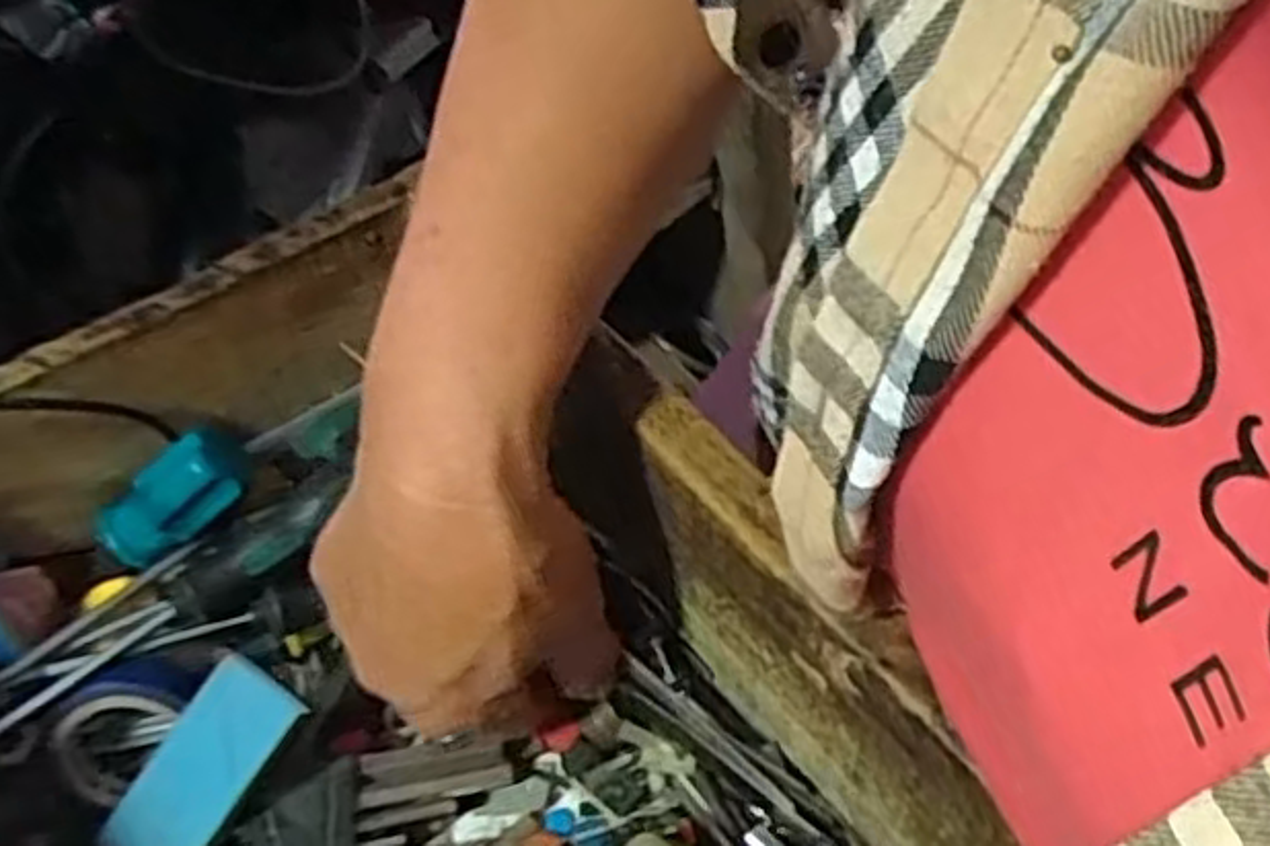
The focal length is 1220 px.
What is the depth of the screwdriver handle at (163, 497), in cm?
41.6
